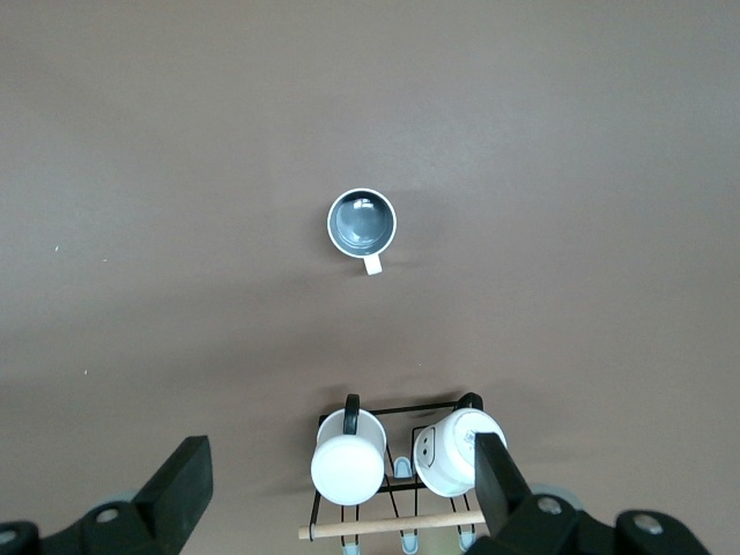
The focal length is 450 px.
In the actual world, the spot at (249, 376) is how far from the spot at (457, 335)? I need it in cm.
approx 31.2 centimetres
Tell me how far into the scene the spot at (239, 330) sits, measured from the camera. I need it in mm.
649 millimetres or so.
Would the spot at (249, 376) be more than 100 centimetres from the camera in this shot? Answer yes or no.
No
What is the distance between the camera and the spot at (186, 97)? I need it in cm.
I'd estimate 59.6 centimetres.
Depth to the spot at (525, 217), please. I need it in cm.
62.3 centimetres.
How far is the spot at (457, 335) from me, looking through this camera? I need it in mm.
Estimated at 651 millimetres.
